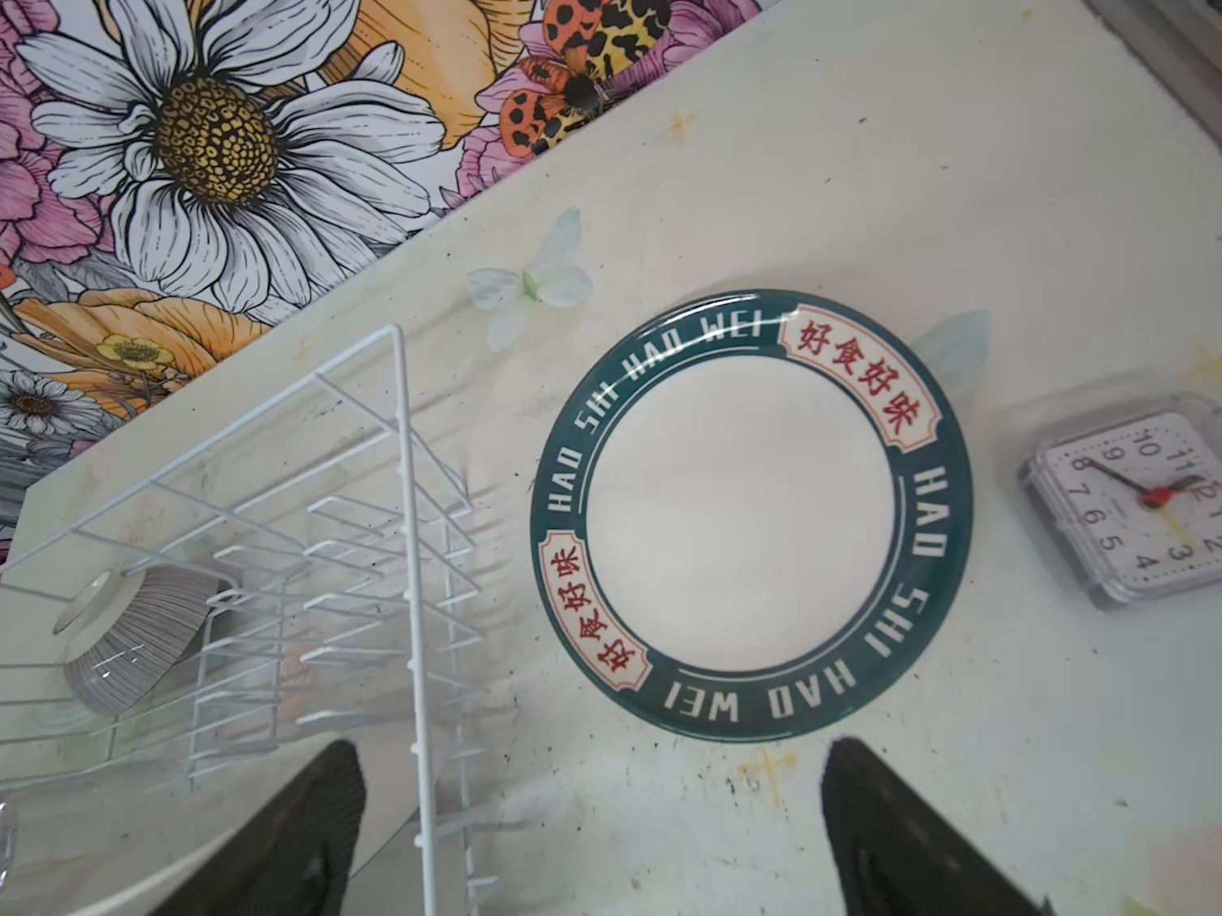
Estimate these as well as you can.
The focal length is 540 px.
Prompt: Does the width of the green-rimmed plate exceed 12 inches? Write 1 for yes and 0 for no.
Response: 0

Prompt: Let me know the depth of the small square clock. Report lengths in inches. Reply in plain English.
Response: 7.3 inches.

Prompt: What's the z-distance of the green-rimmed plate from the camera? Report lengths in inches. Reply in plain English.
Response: Roughly 10.6 inches from the viewpoint.

